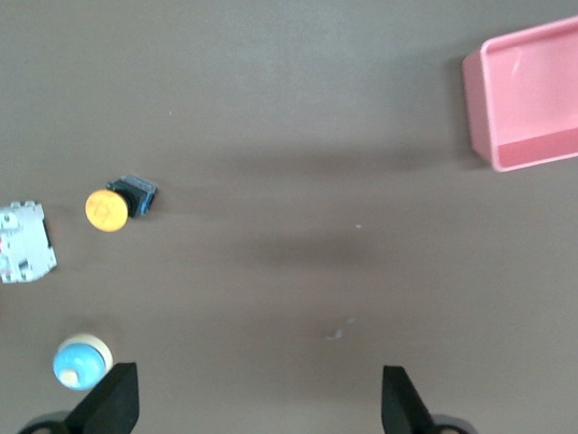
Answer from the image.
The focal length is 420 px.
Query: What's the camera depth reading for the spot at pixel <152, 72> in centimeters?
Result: 42.0 cm
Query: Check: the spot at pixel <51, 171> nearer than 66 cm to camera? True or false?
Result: True
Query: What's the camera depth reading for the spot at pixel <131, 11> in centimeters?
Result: 40.5 cm
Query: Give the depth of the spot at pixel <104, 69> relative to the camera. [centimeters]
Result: 42.2 cm
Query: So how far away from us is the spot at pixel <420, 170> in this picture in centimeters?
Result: 43.1 cm
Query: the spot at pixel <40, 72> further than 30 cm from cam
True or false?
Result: True
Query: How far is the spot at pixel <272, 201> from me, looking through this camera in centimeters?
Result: 45.0 cm
